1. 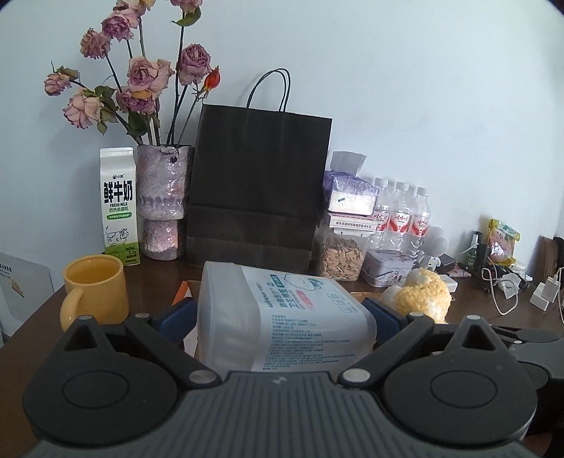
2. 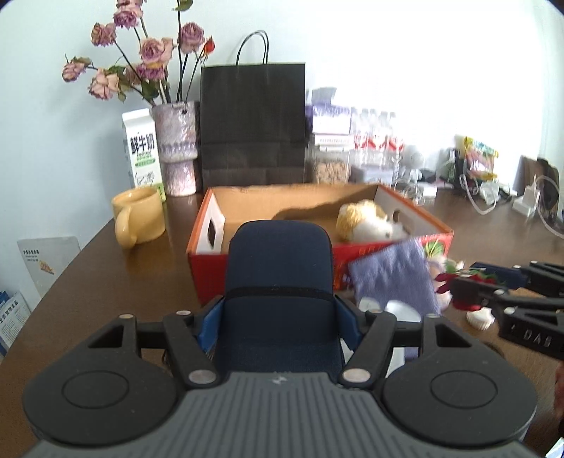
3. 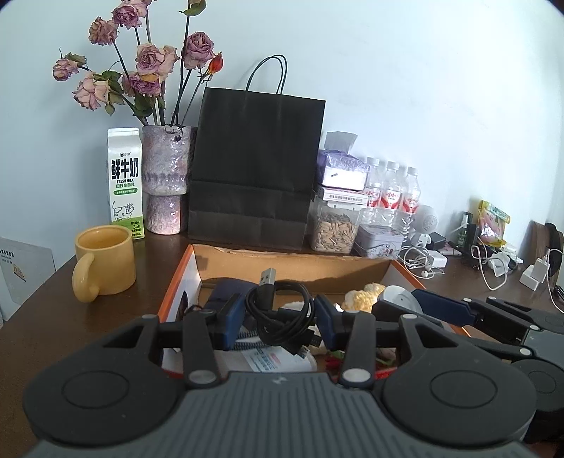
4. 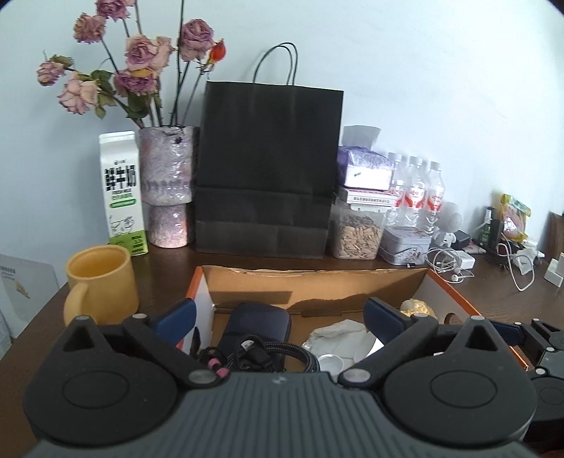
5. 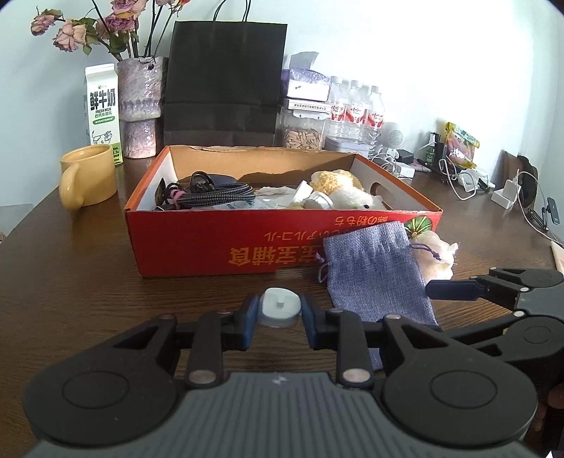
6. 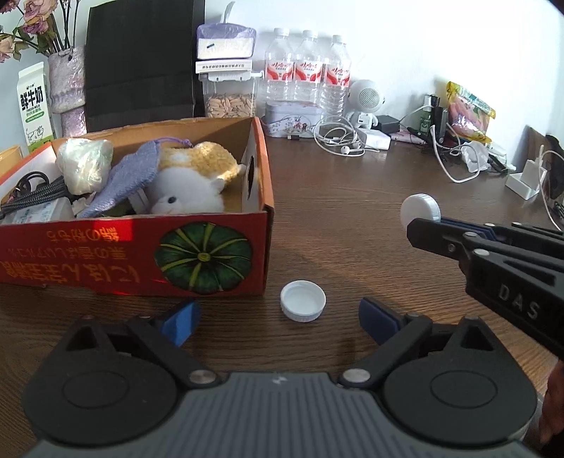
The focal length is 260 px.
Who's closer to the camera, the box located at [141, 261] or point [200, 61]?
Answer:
The box located at [141, 261].
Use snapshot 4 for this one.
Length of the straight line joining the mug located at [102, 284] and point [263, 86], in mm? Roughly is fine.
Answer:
411 millimeters.
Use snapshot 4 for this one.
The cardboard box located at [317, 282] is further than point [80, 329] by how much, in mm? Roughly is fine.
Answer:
269 millimeters.
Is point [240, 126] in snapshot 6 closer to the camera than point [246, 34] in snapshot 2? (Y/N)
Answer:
Y.
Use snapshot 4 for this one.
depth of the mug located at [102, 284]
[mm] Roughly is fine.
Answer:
254 millimeters.
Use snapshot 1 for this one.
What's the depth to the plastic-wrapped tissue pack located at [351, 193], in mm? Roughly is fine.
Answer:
487 millimeters.
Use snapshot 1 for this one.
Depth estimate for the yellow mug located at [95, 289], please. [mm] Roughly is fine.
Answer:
271 millimeters.
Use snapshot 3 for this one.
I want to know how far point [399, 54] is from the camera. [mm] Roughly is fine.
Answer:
548 millimeters.
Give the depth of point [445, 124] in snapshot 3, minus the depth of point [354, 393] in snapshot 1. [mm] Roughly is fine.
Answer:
574 millimeters.
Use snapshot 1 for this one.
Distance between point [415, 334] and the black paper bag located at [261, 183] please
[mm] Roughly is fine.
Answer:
447 millimeters.
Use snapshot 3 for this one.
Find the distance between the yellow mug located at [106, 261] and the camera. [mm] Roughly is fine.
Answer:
307 millimeters.
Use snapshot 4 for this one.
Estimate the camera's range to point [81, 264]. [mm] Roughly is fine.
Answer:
288 millimeters.
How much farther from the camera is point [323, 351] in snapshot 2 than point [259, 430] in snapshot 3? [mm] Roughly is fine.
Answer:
82 millimeters.
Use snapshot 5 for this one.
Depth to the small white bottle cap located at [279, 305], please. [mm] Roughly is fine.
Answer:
138 millimeters.
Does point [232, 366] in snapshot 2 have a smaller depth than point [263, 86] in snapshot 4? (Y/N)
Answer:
Y.
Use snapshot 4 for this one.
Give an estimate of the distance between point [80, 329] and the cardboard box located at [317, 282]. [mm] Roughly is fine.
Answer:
297 millimeters.
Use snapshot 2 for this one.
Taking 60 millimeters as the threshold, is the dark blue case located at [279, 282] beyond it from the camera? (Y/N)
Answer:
Y.
